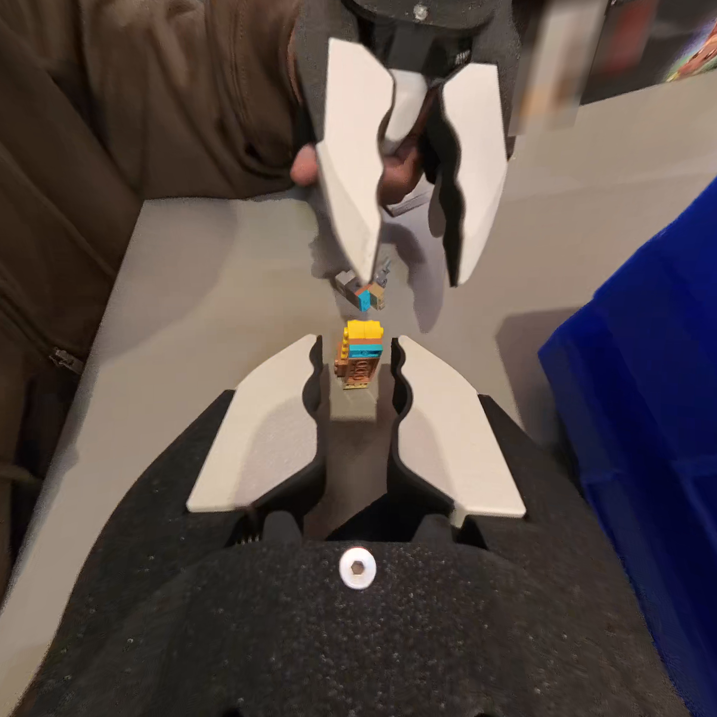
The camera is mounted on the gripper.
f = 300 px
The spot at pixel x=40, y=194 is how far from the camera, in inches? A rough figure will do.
7 inches from the camera.

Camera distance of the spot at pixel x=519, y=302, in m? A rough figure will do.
The spot at pixel x=519, y=302 sits about 0.21 metres away.

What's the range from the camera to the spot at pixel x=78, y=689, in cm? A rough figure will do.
I'd say 4 centimetres.

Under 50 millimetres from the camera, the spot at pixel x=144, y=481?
nope

